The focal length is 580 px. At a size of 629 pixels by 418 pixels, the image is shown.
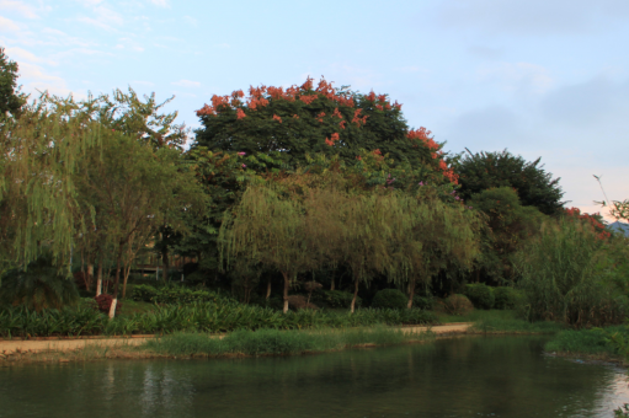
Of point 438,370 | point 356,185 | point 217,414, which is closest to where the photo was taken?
point 217,414

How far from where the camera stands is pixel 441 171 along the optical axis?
114 feet

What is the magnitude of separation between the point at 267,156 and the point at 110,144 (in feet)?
31.5

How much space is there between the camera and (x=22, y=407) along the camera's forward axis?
30.4 ft

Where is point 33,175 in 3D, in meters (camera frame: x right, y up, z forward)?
(-7.39, 0.90, 15.56)

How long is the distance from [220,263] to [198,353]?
26.4ft

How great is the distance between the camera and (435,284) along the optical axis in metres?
31.1

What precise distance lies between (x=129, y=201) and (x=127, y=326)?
417 cm

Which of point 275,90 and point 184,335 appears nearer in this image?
point 184,335

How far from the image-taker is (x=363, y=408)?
981cm

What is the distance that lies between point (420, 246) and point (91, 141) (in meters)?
13.5

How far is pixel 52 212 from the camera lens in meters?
15.6

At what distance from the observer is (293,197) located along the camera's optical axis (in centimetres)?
2336

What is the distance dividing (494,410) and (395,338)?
32.7ft

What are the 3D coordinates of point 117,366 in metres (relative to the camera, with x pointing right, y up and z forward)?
(-4.50, -3.61, 13.49)

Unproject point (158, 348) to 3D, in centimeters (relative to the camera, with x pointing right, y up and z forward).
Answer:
(-407, -364, 1533)

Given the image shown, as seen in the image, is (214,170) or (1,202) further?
(214,170)

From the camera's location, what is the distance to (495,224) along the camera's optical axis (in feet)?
118

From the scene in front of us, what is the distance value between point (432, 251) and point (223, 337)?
1200cm

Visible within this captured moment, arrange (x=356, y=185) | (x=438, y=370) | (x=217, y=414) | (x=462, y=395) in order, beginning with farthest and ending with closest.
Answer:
(x=356, y=185) → (x=438, y=370) → (x=462, y=395) → (x=217, y=414)

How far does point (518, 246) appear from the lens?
32977 millimetres

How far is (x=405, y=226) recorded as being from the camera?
23.4m
